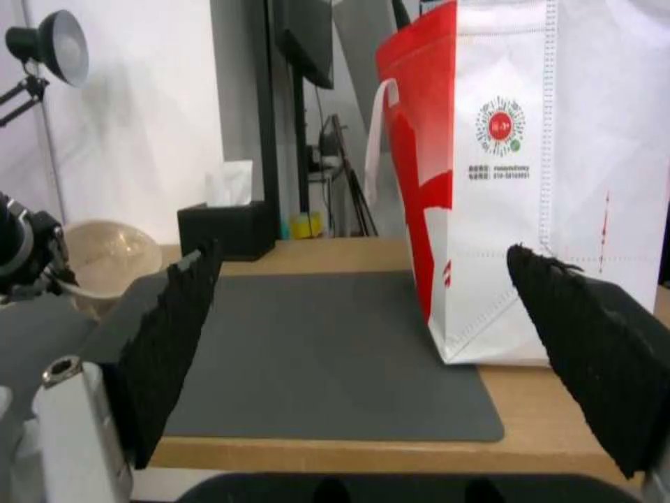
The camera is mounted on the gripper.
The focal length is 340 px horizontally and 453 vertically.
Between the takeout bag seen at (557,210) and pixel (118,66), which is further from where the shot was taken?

Of pixel (118,66) and the takeout bag seen at (557,210), the one sitting further away is pixel (118,66).

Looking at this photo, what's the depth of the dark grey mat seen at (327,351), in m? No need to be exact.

The z-distance from the camera to the dark grey mat seen at (327,351) is 0.45m.

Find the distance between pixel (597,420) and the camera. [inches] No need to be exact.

Seen from the camera, pixel (597,420) lies at a depth of 4in.

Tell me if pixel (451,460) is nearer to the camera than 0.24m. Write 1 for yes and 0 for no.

0

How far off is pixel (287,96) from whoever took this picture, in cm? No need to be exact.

The camera is separated from pixel (287,96) by 143cm.

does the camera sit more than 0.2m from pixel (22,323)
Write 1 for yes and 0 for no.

1

